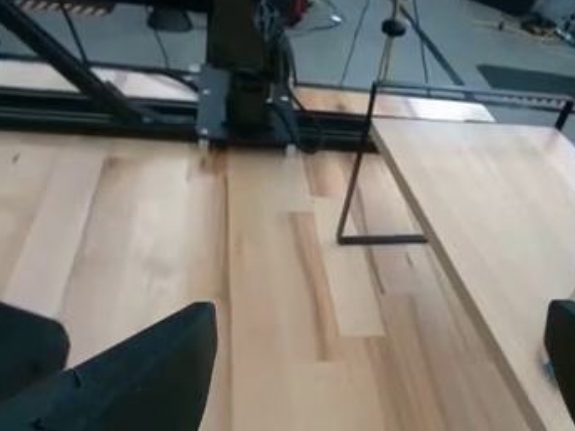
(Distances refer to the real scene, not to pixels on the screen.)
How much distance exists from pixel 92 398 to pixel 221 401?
0.36m

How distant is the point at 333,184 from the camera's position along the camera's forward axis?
2.145ft

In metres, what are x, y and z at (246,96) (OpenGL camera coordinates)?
(-0.047, 0.143, -0.663)

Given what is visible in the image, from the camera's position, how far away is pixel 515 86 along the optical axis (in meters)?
3.10

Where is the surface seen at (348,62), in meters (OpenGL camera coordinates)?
(0.348, 0.852, -3.027)

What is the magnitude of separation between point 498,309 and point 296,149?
43.6 cm

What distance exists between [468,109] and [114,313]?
0.63 metres

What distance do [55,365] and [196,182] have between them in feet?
1.32

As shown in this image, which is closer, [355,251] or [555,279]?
[555,279]

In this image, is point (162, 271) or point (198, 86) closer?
point (162, 271)

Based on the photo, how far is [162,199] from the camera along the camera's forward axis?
1.937ft

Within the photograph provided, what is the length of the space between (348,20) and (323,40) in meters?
0.47

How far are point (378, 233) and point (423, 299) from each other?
0.10 m

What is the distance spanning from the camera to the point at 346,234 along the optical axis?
580 millimetres

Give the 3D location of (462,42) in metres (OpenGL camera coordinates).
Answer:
(1.191, 1.174, -3.610)

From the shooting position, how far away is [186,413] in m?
0.09

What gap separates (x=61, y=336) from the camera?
235 mm

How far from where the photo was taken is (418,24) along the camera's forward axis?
3.75 m

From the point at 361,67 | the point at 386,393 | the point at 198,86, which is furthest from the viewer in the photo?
the point at 361,67

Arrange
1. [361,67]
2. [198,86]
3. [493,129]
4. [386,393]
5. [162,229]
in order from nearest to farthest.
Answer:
[386,393]
[493,129]
[162,229]
[198,86]
[361,67]

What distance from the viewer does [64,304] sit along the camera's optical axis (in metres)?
0.46

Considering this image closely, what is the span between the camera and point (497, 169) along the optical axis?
0.44 metres

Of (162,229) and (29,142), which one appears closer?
(162,229)
